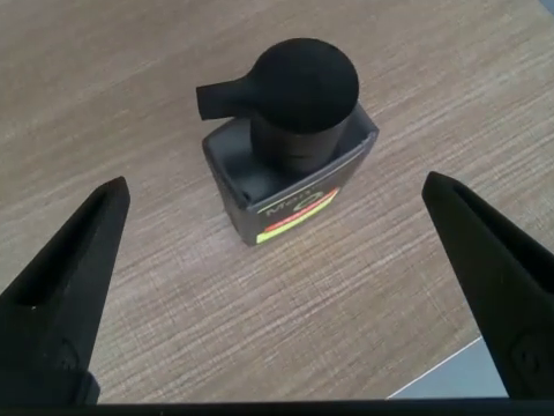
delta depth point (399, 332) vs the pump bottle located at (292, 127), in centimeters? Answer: 13.8 cm
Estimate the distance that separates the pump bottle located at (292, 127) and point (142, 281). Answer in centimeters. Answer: 17.5 cm
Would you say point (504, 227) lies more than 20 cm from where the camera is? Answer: no
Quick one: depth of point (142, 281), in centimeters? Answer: 23.9 cm
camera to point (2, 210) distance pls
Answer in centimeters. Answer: 24.3 cm
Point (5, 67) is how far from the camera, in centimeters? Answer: 27.0 cm
